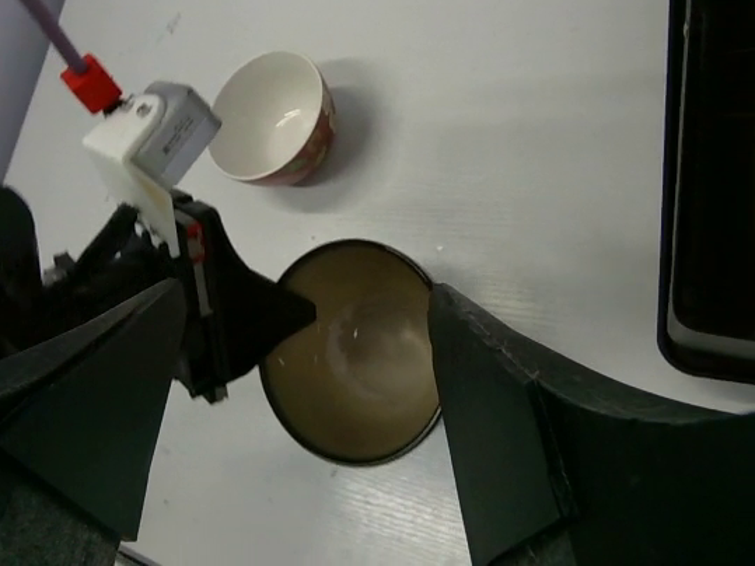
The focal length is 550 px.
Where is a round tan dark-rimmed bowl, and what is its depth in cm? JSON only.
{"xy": [349, 383], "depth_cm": 36.4}
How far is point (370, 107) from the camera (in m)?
0.470
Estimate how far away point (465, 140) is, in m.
0.417
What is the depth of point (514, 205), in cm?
38.5
